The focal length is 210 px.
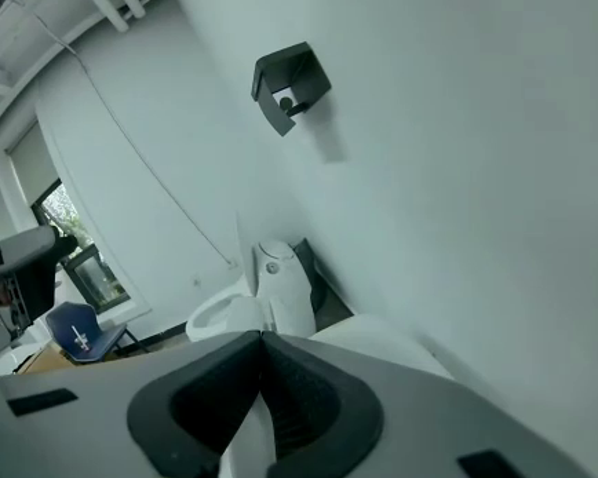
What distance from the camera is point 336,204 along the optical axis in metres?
0.624

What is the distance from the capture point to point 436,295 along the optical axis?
35.8 centimetres

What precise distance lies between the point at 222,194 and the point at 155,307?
3.775ft

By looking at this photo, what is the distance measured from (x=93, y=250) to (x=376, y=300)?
237.7 cm

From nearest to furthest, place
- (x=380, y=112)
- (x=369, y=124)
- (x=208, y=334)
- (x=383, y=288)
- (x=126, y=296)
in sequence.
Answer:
(x=380, y=112) < (x=369, y=124) < (x=383, y=288) < (x=208, y=334) < (x=126, y=296)

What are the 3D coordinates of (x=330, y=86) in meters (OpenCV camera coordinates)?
(0.065, -0.272, 0.327)

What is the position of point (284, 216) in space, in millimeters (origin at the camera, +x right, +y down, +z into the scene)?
(-105, -164, 1545)

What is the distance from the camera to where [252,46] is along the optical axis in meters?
0.475

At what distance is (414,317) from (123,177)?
5.986ft

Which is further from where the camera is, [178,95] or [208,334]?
[178,95]

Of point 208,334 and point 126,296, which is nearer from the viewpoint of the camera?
point 208,334

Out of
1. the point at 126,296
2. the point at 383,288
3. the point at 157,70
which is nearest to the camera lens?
the point at 383,288

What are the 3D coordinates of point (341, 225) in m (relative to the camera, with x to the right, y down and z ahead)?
(0.136, -0.044, 0.678)

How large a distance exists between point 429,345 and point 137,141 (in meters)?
1.878

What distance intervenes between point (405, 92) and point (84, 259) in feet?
8.640

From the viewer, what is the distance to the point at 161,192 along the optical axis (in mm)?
1275

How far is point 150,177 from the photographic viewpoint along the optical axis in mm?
1225

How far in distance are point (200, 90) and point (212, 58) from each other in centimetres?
24.0

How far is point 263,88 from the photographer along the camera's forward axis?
1.120 feet

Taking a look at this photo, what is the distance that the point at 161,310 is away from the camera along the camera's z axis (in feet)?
4.925

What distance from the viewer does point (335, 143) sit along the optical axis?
44.0 cm

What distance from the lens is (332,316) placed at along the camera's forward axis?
3.986 feet

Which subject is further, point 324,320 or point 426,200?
point 324,320
